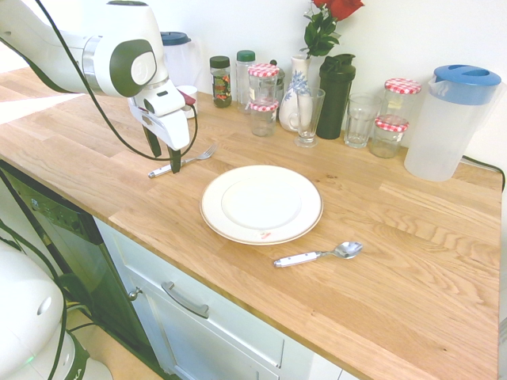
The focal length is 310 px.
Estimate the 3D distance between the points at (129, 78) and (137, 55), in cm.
3.9
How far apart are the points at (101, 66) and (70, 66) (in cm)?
5.5
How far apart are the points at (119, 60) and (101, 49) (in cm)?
3.2
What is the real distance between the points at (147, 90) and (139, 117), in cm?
13.3
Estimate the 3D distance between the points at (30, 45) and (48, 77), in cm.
6.2
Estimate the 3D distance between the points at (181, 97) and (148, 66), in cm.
9.5
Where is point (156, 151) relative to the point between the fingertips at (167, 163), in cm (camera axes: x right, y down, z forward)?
-3.0, -3.0, 0.9
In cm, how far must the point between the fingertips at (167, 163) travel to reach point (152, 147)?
5.2
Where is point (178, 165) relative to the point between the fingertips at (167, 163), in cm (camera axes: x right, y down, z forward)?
3.7, 0.9, -4.0
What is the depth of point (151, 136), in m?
0.744
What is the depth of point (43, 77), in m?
0.502
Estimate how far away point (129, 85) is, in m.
0.497
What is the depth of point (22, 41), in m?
0.434
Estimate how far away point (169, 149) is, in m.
0.676
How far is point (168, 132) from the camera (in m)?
0.608
